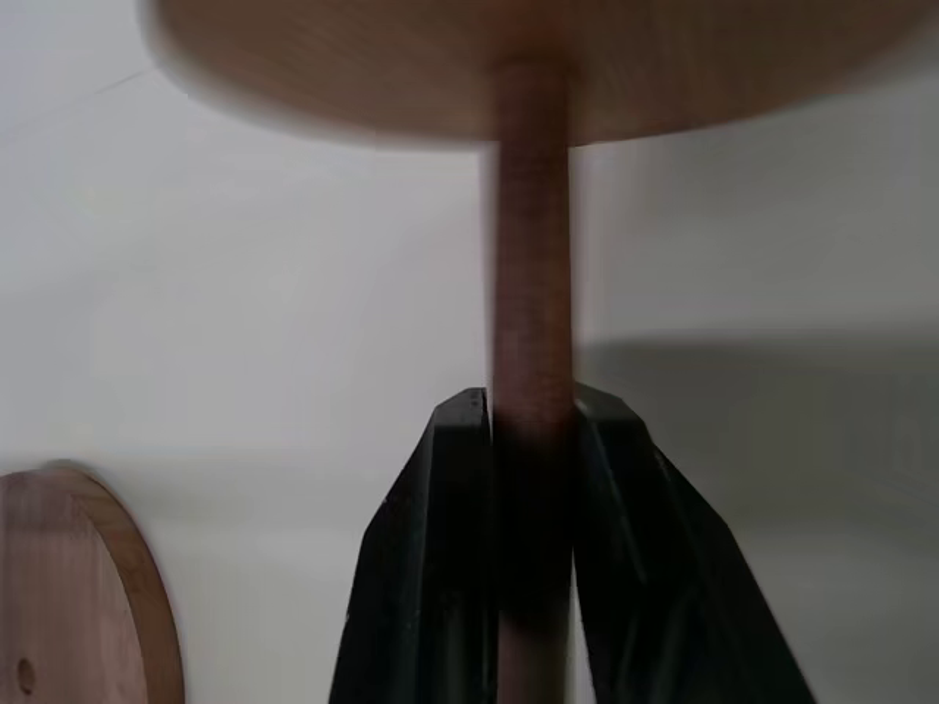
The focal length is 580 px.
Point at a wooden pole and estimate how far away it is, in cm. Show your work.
Location: (533, 382)
Opposite edges: (493, 382), (571, 382)
Apparent size = 571 - 493 = 78 px
True size ~ 1.0 cm
Distance from the camera = focal length * true size / apparent size = 580 * 1.0 / 78 = 7.4 cm
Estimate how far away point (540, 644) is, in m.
0.076
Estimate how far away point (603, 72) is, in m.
0.085
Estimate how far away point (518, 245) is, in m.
0.077
